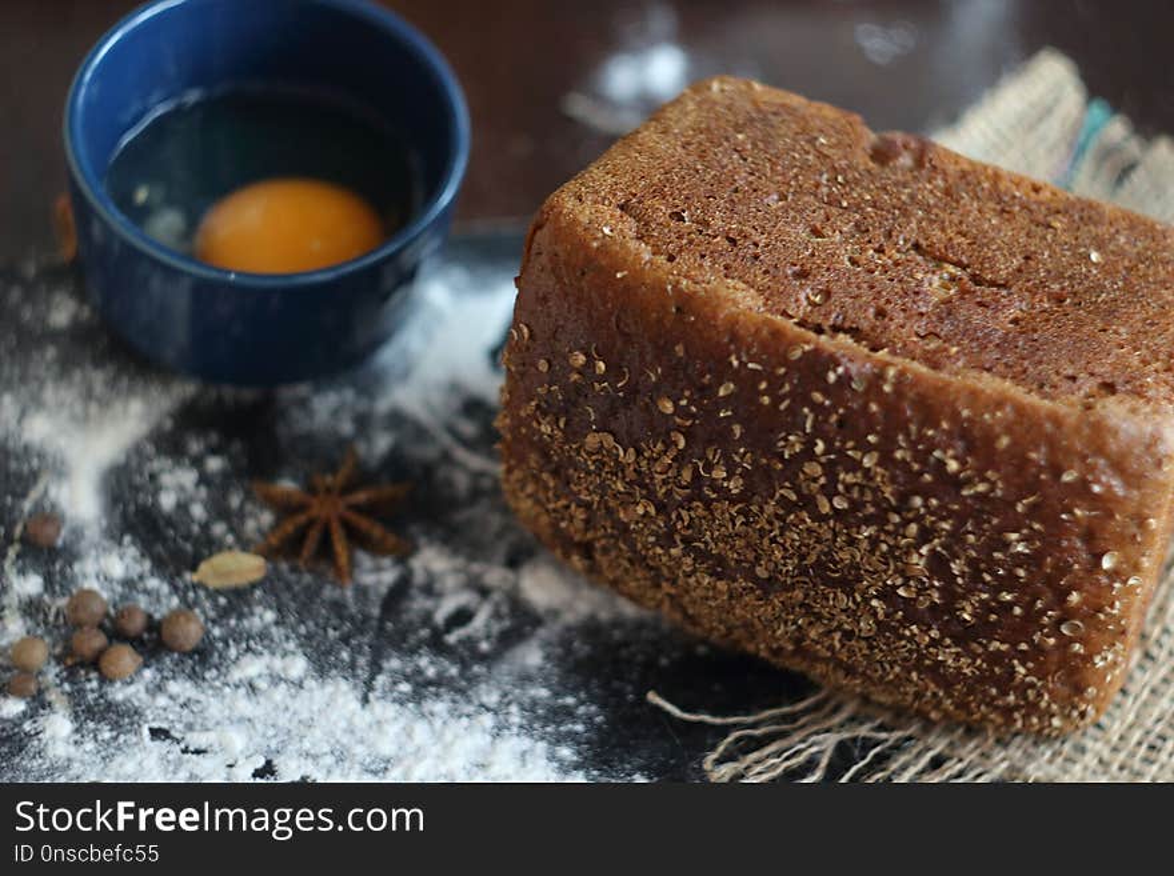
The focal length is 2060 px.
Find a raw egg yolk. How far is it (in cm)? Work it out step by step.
Location: (287, 227)
Edge pixels: (196, 235), (382, 223)
Size in the image = sqrt((382 - 196)^2 + (235 - 223)^2) = 186 px
True size ≈ 3.6 cm
Depth = focal length * true size / size in the image = 2060 * 3.6 / 186 = 39.9 cm
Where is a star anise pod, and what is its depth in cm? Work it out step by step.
Location: (332, 516)
Edge pixels: (262, 500), (410, 546)
Size in the image = sqrt((410 - 262)^2 + (546 - 500)^2) = 155 px
True size ≈ 2.9 cm
Depth = focal length * true size / size in the image = 2060 * 2.9 / 155 = 38.5 cm
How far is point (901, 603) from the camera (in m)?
0.349
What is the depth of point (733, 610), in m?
0.370
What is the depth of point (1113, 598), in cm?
33.9
